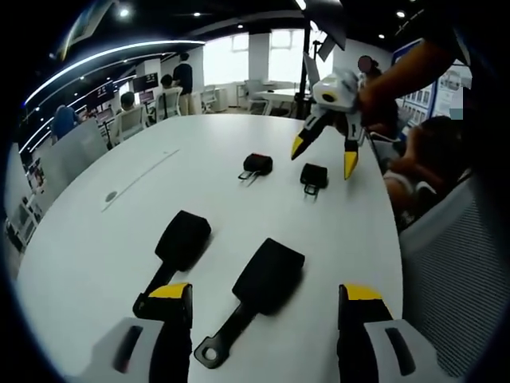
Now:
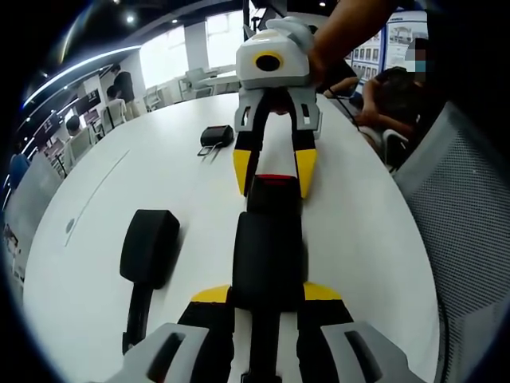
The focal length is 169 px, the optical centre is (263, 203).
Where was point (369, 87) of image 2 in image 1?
[413, 134]
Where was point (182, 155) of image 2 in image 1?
[227, 170]
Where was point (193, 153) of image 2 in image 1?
[236, 172]
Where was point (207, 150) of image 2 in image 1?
[247, 175]
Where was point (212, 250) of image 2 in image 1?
[230, 257]
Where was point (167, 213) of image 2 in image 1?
[204, 220]
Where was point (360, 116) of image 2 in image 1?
[398, 162]
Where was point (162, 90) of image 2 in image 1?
[220, 91]
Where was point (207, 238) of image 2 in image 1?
[229, 247]
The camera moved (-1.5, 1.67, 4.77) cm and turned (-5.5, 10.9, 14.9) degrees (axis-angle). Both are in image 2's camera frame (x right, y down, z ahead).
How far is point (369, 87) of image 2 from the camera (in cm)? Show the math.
Same point in image 1: (413, 134)
Lens distortion: too large to triangulate
Depth by eye ≈ 62.8 cm
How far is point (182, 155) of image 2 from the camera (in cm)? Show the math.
Same point in image 1: (227, 170)
Lens distortion: too large to triangulate
Depth by eye ≈ 26.1 cm
